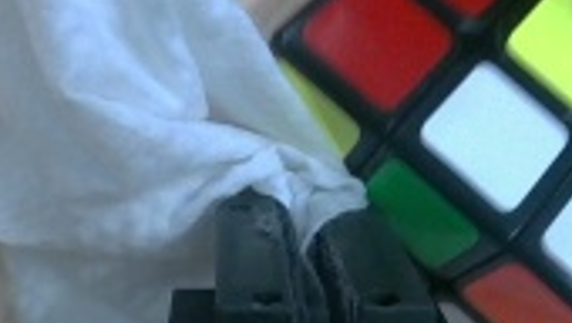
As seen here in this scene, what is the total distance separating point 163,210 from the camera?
8.8 centimetres

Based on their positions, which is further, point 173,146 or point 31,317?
point 31,317

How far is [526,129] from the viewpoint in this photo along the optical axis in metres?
0.092

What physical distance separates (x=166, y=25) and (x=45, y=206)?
30 mm

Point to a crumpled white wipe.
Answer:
[102,95]

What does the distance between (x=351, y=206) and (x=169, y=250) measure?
23 mm

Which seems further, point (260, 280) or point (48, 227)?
point (48, 227)

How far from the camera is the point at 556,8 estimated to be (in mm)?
99

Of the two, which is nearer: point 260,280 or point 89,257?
point 260,280

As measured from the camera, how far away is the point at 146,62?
0.287ft

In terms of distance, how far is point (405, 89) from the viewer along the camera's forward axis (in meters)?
0.093

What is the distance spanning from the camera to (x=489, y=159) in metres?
0.090

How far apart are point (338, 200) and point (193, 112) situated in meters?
0.021

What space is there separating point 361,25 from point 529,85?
22mm

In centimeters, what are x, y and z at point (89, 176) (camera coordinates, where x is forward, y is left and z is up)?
(8.9, 2.4, -0.2)

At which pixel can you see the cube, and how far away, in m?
[526,105], 0.093 m

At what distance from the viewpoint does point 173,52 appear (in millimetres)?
87

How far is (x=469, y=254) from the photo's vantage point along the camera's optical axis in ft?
0.302

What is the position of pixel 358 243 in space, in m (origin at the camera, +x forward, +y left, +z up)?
(0.082, -0.008, -0.009)
